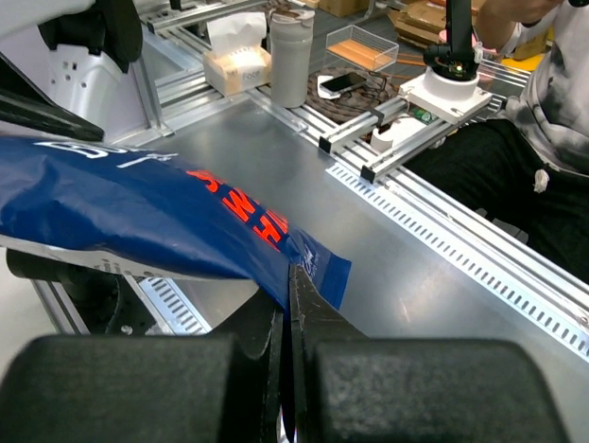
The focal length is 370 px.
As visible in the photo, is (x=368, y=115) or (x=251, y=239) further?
(x=368, y=115)

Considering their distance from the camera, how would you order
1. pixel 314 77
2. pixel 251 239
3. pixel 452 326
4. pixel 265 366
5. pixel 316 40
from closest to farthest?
1. pixel 265 366
2. pixel 251 239
3. pixel 452 326
4. pixel 314 77
5. pixel 316 40

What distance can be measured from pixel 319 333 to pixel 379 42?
7.060 ft

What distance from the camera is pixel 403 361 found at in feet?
0.106

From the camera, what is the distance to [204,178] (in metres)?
0.135

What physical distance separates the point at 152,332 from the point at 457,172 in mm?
639

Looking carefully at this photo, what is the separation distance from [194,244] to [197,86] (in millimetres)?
849

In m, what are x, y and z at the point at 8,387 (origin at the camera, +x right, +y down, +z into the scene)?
(-0.024, 0.014, 0.031)

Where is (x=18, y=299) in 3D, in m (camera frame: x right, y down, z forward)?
(-0.375, 0.106, 0.494)

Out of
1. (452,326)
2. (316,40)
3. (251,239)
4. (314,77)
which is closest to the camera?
(251,239)

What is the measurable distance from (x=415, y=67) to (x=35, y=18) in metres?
2.203

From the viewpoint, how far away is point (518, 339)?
1.611ft

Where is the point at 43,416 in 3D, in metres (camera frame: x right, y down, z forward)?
(-0.020, 0.016, 0.029)

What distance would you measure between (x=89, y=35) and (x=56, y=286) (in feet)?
1.084

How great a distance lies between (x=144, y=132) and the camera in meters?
0.741

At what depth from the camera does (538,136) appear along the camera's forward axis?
2.709ft

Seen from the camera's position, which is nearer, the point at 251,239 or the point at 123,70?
the point at 251,239

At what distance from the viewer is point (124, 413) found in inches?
1.16

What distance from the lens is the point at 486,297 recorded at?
0.532 meters

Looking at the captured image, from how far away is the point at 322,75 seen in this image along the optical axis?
1.177m

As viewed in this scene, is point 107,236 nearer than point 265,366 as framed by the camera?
No

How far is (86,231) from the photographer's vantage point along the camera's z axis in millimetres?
93

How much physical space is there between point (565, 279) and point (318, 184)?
0.422 meters
